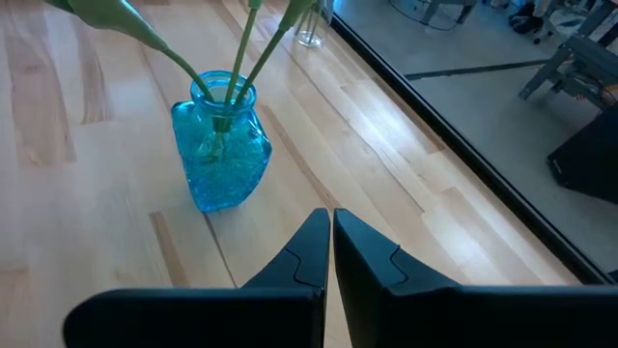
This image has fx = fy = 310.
Compare the depth of the point at 474,33 and the point at 368,21; which is closer to the camera?
The point at 368,21 is the nearer one.
Work out which of the point at 478,236 and the point at 69,181 is closer to the camera.
That's the point at 69,181.
Depth to the point at 420,113, please. Report lengths in mm.
491mm, roughly.
depth from camera for the point at 330,73
Report lengths in mm.
Somewhere near 505mm.
Less than 1000mm from the camera: is that where the point at 216,35 is?
Yes.
Kindly provide the distance between the point at 69,181 and the point at 330,73. Report lengths in mm.
377mm or so.
